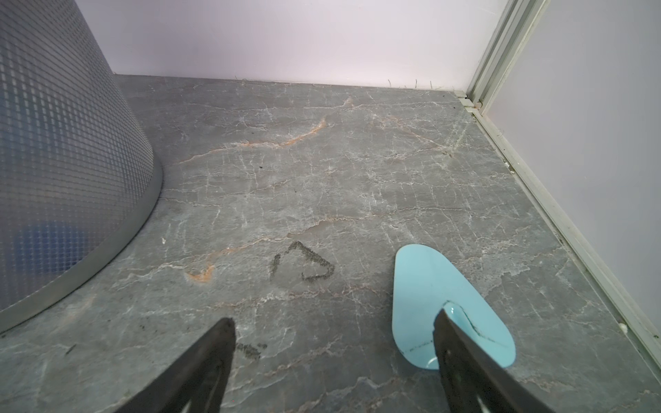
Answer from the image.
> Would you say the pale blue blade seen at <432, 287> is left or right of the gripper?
right
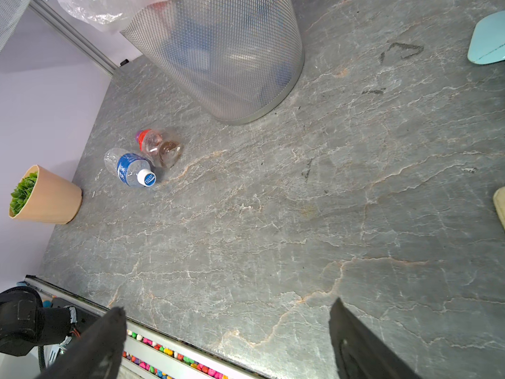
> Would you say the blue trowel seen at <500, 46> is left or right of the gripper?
right
